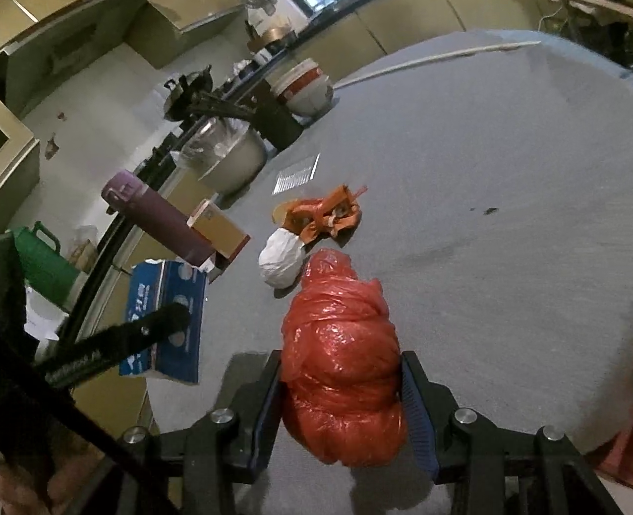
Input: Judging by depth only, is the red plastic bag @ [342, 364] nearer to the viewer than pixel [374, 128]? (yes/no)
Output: Yes
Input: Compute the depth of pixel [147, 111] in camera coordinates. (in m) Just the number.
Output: 1.308
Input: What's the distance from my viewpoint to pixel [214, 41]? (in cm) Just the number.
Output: 171.5
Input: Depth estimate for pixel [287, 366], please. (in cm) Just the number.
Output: 9.9
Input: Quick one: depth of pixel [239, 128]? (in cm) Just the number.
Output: 58.4
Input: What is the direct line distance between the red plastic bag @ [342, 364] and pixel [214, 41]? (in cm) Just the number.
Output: 240.1
